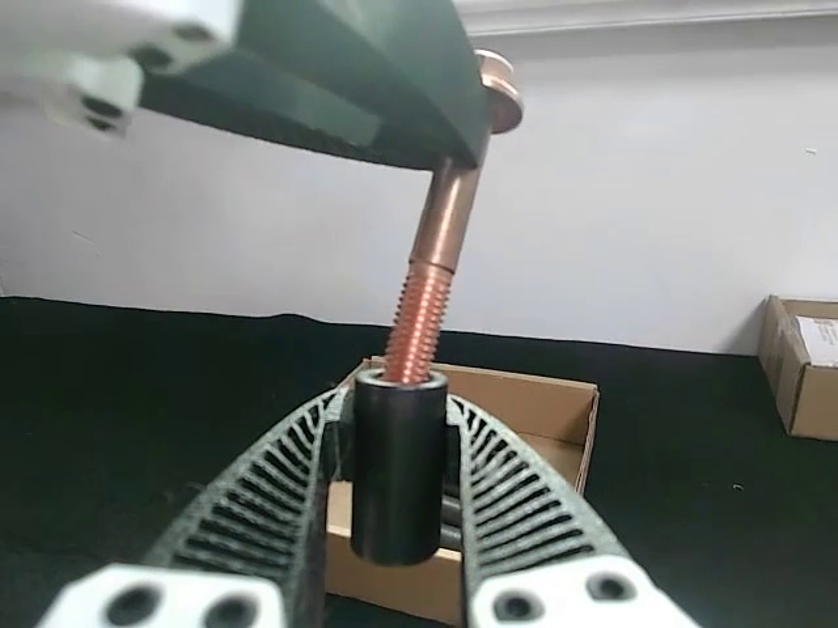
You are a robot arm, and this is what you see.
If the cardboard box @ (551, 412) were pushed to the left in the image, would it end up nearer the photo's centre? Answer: Yes.
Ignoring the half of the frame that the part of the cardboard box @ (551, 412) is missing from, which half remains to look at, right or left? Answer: Right.
